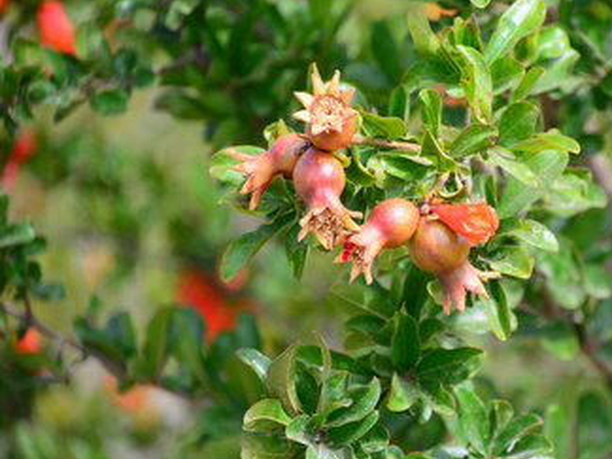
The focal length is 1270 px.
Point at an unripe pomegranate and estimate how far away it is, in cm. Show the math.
Pixel: (322, 197)
Edges: (312, 148), (331, 246)
Span in the image = √((331 − 312)² + (246 − 148)²) = 100 px
Actual span ≈ 4.5 cm
Distance from the camera = focal length × actual span / span in the image = 1270 × 4.5 / 100 = 57.1 cm
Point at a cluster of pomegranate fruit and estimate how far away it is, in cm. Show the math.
Pixel: (386, 218)
Edges: (278, 138), (486, 295)
Span in the image = √((486 − 278)² + (295 − 138)²) = 261 px
Actual span ≈ 11.9 cm
Distance from the camera = focal length × actual span / span in the image = 1270 × 11.9 / 261 = 57.9 cm
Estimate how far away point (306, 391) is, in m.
0.629
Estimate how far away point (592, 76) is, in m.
0.785
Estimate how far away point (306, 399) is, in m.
0.629
